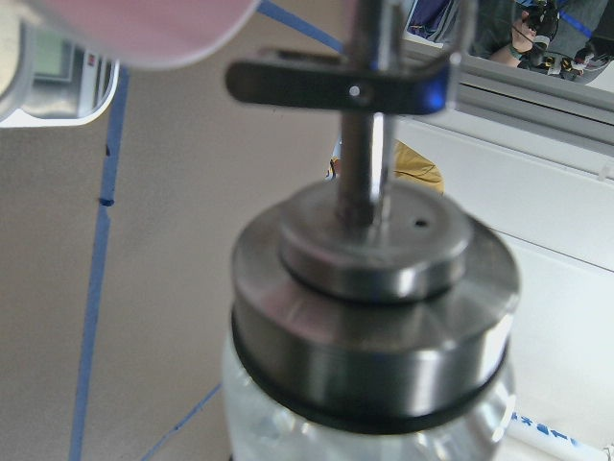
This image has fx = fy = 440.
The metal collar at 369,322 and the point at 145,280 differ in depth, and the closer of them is the metal collar at 369,322.
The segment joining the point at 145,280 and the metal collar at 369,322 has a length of 22 cm.
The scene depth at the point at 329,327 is 13 cm.
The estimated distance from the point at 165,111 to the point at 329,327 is 19 cm.
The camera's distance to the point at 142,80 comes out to 23 cm.
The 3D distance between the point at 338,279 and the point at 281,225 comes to 3 cm.
